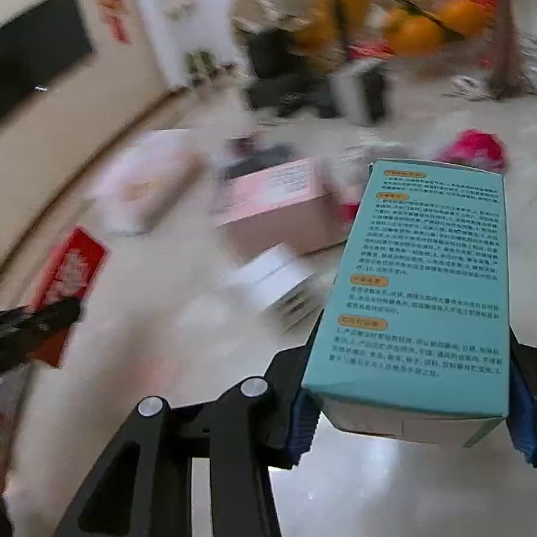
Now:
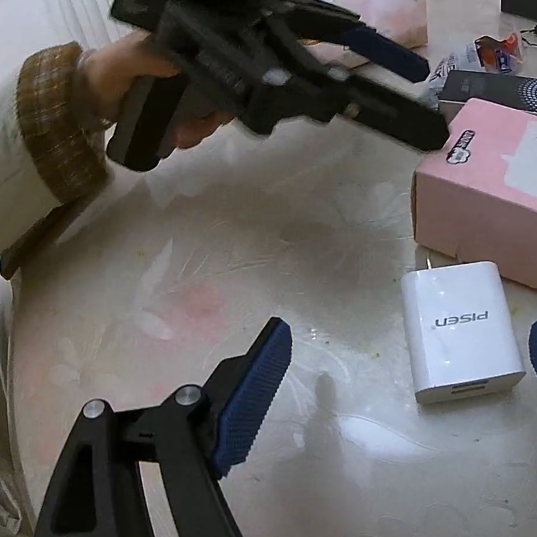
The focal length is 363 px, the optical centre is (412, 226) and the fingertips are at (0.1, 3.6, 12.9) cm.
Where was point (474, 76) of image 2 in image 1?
[232, 168]
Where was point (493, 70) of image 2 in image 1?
[242, 158]
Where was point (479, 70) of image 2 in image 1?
[233, 163]
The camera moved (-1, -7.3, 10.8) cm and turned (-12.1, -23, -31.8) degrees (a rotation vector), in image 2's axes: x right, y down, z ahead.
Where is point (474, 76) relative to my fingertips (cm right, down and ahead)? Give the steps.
Match in image 1: (232, 168)
Lens distortion: too large to triangulate
Depth by eye ≈ 20.0 cm
Right of the camera ≈ 3.7 cm
Down from the camera ≈ -8.9 cm
From the fingertips = (right, down, depth) - fingertips = (3.7, -8.9, 20.0) - (0.1, 3.6, 12.9) = (3.6, -12.5, 7.1) cm
Between the fingers? no
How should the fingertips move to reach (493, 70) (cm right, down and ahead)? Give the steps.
Match in image 1: (242, 158)
Lens distortion: too large to triangulate
Depth by eye ≈ 21.5 cm
Right of the camera ≈ 5.2 cm
Down from the camera ≈ -10.1 cm
From the fingertips = (right, down, depth) - fingertips = (5.2, -10.1, 21.5) - (0.1, 3.6, 12.9) = (5.1, -13.7, 8.6) cm
Between the fingers? no
